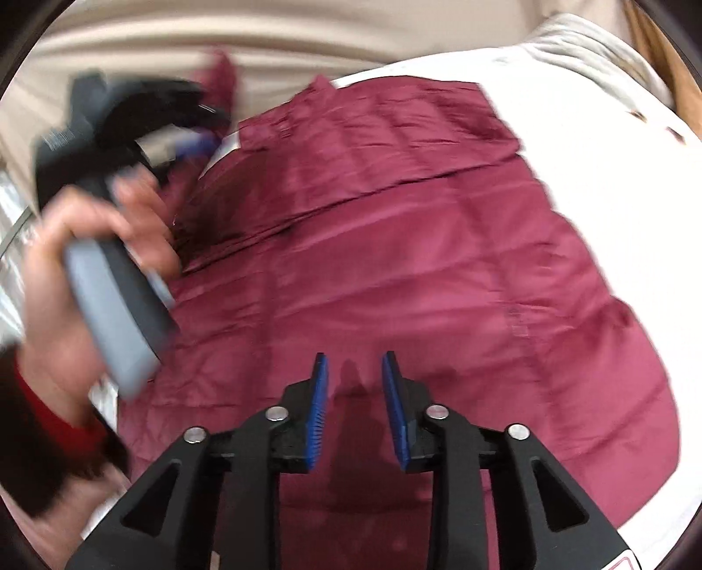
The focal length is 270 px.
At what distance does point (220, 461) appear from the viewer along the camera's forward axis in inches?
2.44

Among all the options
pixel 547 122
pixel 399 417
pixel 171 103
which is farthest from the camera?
pixel 547 122

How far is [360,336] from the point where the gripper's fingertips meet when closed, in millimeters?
59

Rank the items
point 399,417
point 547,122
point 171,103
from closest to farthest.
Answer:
point 399,417
point 171,103
point 547,122

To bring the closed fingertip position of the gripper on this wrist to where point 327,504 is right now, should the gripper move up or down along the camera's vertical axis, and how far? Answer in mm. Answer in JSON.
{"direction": "down", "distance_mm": 92}

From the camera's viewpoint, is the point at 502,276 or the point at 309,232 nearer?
the point at 502,276

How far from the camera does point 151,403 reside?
23.3cm

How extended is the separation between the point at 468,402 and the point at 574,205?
0.19 metres

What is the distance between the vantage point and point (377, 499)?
124mm

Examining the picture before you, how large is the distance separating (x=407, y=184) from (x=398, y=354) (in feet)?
0.55

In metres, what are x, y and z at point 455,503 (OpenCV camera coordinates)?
(0.022, 0.046, 0.044)

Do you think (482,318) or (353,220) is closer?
(482,318)

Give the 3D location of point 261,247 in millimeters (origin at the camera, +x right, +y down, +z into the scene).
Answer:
(-101, -50, 282)

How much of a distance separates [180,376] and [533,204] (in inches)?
14.46

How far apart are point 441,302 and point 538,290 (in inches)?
2.76

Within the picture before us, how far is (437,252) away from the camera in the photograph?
19.8cm

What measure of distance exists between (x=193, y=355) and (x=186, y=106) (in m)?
0.23

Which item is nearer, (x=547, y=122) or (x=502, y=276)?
(x=502, y=276)

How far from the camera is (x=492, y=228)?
191mm

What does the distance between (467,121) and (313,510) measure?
0.40 metres

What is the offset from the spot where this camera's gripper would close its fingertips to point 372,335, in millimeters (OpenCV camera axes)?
(11, -8, 56)

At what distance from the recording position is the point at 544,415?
118 mm

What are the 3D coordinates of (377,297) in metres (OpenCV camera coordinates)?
(0.017, 0.002, 0.198)

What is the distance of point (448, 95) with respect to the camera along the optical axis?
0.924 ft

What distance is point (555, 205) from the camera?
7.04 inches

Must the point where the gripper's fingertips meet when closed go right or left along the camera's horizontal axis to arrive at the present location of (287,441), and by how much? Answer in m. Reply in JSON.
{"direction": "left", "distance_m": 0.021}

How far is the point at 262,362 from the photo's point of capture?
0.662ft
